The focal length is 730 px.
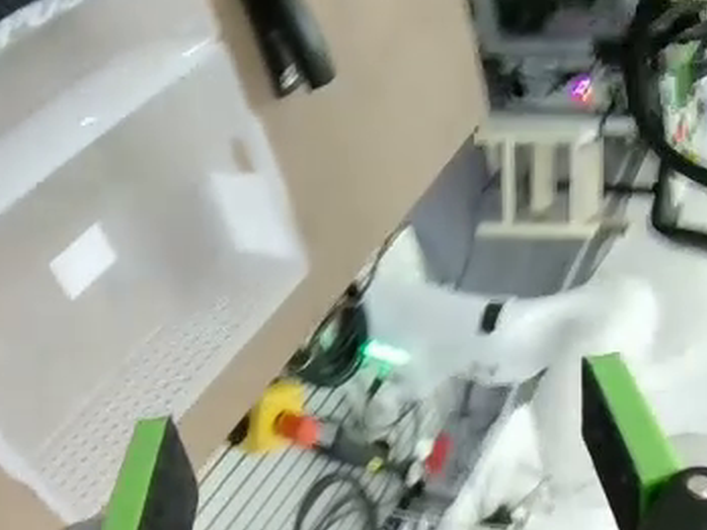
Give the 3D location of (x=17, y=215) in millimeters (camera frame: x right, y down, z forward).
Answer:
(-229, -30, 466)

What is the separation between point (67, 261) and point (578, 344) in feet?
2.051

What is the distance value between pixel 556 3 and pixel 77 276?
97.29 inches

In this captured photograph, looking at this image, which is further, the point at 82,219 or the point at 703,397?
the point at 703,397

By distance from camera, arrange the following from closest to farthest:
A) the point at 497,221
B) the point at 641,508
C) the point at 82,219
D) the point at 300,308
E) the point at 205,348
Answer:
the point at 641,508 < the point at 82,219 < the point at 205,348 < the point at 300,308 < the point at 497,221

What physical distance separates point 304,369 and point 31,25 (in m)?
0.607

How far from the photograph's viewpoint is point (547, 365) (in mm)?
937

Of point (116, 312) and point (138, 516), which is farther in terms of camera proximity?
point (116, 312)

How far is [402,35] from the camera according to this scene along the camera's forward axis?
808 millimetres

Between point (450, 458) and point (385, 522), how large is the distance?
191 mm

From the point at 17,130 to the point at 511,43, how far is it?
7.795 feet

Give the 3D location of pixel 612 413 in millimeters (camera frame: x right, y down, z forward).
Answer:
(45, 26, 121)

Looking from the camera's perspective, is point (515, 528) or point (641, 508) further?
point (515, 528)

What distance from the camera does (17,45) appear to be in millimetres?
438

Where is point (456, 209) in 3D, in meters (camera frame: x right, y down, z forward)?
(0.399, -0.212, 2.812)

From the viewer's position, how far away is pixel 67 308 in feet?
1.674

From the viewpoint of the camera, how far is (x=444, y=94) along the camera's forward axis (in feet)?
2.949

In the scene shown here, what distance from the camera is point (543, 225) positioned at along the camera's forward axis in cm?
280.6

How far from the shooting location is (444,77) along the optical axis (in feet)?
2.931

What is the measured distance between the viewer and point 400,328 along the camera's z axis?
100.2 cm

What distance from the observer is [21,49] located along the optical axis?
1.446 ft

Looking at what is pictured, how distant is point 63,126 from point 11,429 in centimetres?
22.3

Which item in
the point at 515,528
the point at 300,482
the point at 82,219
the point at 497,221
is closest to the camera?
the point at 82,219
